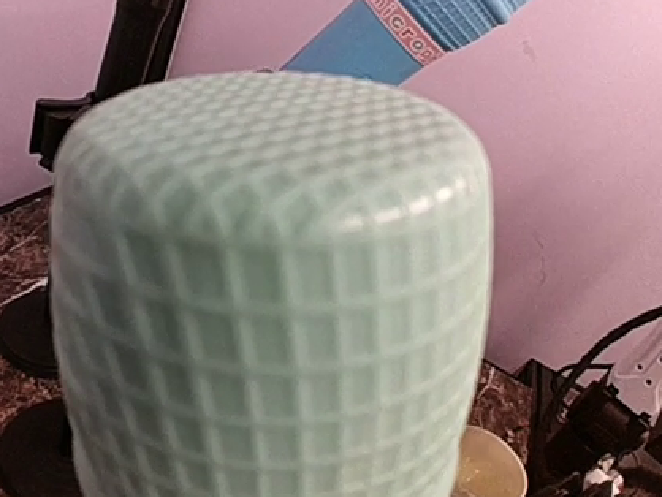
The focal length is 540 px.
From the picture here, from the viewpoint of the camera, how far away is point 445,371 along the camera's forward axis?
2.04 inches

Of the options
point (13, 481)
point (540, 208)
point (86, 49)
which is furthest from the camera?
point (540, 208)

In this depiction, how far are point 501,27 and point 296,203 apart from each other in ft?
2.318

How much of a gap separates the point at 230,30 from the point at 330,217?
810 millimetres

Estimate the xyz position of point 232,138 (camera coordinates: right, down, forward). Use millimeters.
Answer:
(-9, -10, 48)

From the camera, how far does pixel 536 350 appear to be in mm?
789

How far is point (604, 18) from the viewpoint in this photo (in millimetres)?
597

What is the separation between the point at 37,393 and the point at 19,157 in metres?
0.357

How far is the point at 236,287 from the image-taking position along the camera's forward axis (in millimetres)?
41

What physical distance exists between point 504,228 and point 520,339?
0.177 meters

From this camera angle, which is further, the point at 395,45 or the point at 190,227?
the point at 395,45

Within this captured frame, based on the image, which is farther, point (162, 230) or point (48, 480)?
point (48, 480)

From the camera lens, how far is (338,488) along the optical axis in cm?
4.9

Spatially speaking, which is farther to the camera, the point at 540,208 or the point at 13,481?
the point at 540,208

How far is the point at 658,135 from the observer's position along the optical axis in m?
0.625

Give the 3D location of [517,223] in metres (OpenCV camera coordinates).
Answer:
(0.261, -0.035, 0.733)

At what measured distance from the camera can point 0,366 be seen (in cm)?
41.1

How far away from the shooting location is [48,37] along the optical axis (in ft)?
1.843

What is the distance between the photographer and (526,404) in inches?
26.98

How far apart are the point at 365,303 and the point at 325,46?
15.9cm

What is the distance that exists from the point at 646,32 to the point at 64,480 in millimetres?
788

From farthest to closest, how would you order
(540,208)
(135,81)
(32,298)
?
(540,208) > (32,298) > (135,81)

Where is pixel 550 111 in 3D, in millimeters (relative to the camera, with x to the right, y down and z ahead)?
(292, -179, 665)
